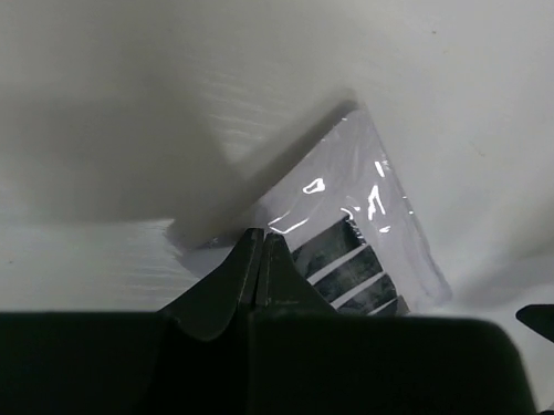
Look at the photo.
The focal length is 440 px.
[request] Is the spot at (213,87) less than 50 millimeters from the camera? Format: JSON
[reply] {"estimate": false}
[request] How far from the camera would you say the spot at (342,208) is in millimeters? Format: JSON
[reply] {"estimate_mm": 175}
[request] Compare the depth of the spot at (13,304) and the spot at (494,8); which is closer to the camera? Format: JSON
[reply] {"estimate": "spot at (13,304)"}
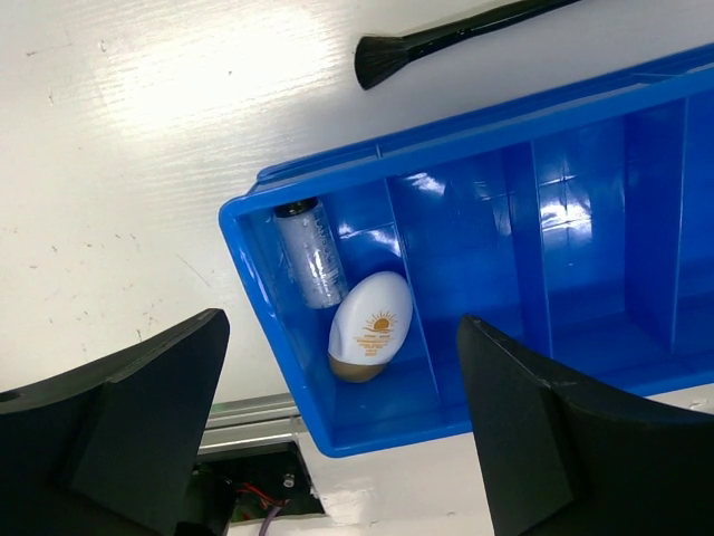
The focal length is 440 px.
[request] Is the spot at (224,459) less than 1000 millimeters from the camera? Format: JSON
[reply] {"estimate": true}
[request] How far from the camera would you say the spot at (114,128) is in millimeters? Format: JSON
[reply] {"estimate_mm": 291}
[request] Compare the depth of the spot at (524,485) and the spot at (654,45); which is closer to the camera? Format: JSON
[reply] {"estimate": "spot at (524,485)"}
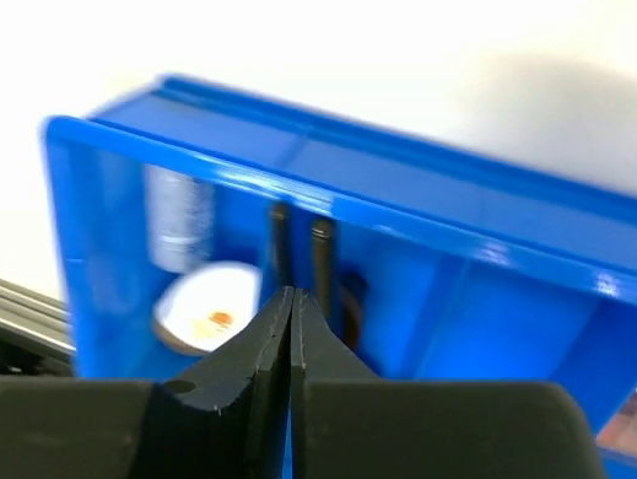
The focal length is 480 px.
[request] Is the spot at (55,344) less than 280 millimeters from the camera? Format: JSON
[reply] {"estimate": false}
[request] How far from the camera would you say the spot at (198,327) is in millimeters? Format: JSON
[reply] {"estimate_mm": 290}
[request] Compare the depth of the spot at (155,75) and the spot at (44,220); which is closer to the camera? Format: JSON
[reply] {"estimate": "spot at (155,75)"}
